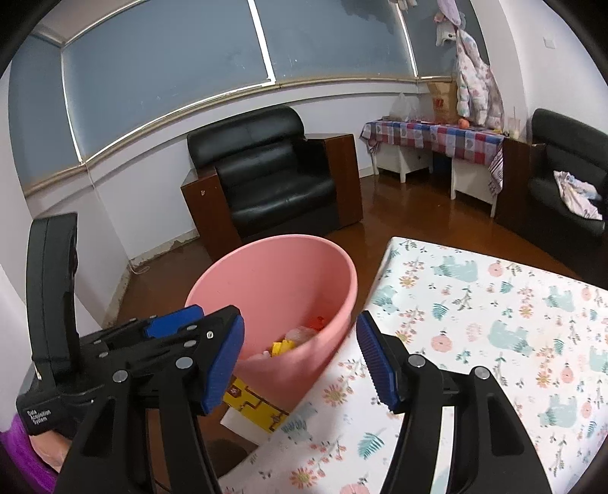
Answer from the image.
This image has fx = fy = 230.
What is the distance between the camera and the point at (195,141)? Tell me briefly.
1.294 meters or so.

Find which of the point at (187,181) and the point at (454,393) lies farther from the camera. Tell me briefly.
the point at (187,181)

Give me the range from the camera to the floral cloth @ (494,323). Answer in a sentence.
I'd say 0.191 meters.

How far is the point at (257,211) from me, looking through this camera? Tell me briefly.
Estimated at 1.074 meters.

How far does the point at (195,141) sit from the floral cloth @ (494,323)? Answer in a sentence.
It's about 1.666 meters.

